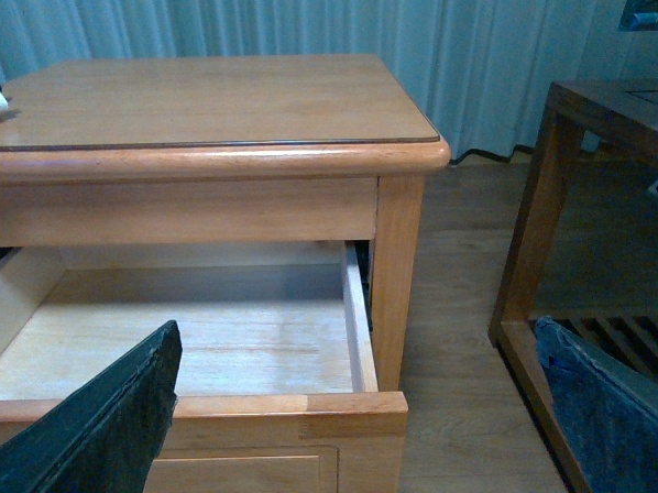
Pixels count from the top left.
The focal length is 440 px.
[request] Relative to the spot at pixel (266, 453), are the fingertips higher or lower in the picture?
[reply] higher
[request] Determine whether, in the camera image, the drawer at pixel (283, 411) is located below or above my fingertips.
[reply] below
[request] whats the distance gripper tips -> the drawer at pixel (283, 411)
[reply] 6.2 in
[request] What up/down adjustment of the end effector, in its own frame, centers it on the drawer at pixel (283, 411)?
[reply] 5.2 in down
